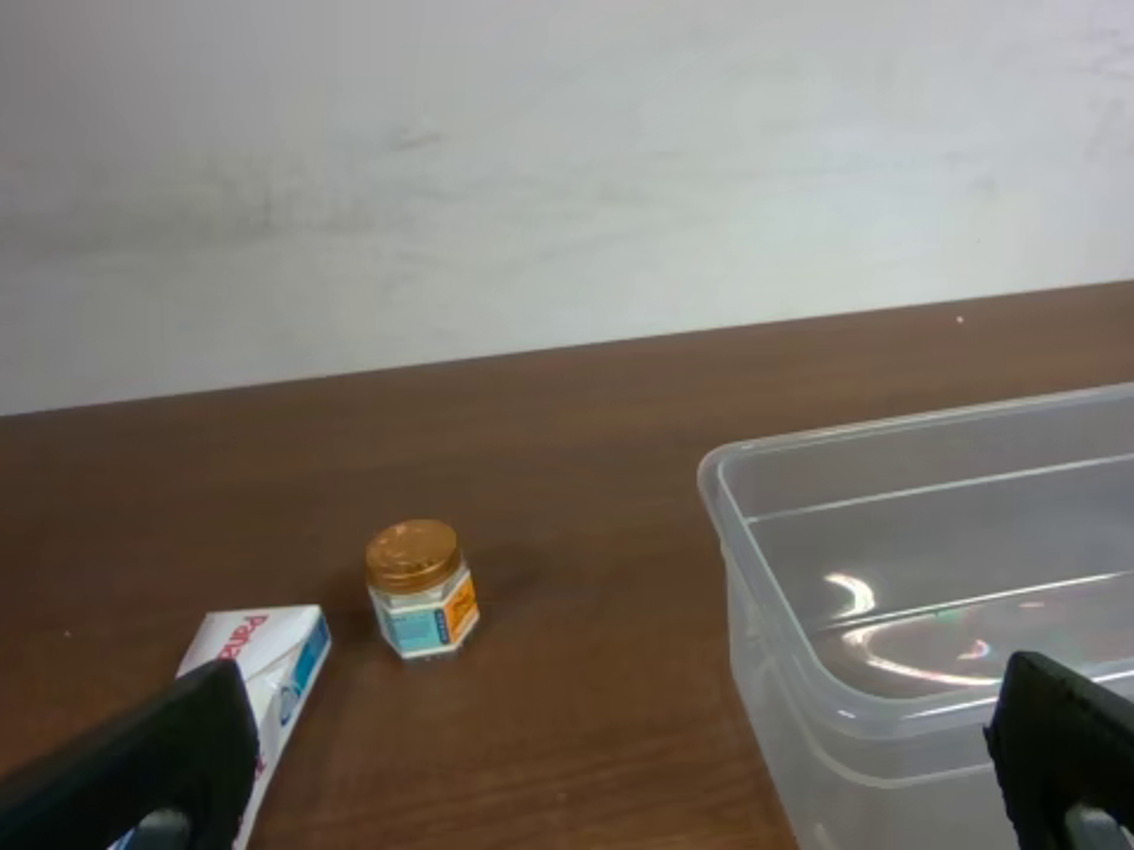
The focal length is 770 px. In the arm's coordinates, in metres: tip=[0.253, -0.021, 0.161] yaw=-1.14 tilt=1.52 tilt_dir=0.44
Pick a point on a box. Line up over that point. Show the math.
Box: pixel (1109, 527)
Going straight down, the gripper lands: below the image
Offset right in the image ≈ 0.201 m
Offset up in the image ≈ 0.206 m
Image right, in the arm's axes = (cos(yaw), sin(yaw)) = (cos(-1.14), sin(-1.14)) = (0.418, -0.909)
Image up, in the arm's axes = (-sin(yaw), cos(yaw)) = (0.909, 0.418)
Move = offset right * image right + offset up * image up = 0.201 * (0.418, -0.909) + 0.206 * (0.909, 0.418) = (0.271, -0.097) m
Target = tip + move = (0.253, -0.021) + (0.271, -0.097) = (0.524, -0.118) m
Length of the move = sqrt(0.271^2 + (-0.097)^2) = 0.288 m
Lined up to begin with (within 0.02 m)? 0.288 >= 0.02, so no
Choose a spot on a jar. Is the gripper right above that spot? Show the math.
Jar: pixel (421, 589)
Going straight down, the gripper lands: below the image
Offset right in the image ≈ -0.095 m
Offset up in the image ≈ 0.178 m
Image right, in the arm's axes = (cos(yaw), sin(yaw)) = (cos(-1.14), sin(-1.14)) = (0.418, -0.909)
Image up, in the arm's axes = (-sin(yaw), cos(yaw)) = (0.909, 0.418)
Move = offset right * image right + offset up * image up = -0.095 * (0.418, -0.909) + 0.178 * (0.909, 0.418) = (0.122, 0.161) m
Target = tip + move = (0.253, -0.021) + (0.122, 0.161) = (0.375, 0.140) m
Length of the move = sqrt(0.122^2 + 0.161^2) = 0.202 m
Lined up (within 0.02 m)? 0.202 >= 0.02, so no
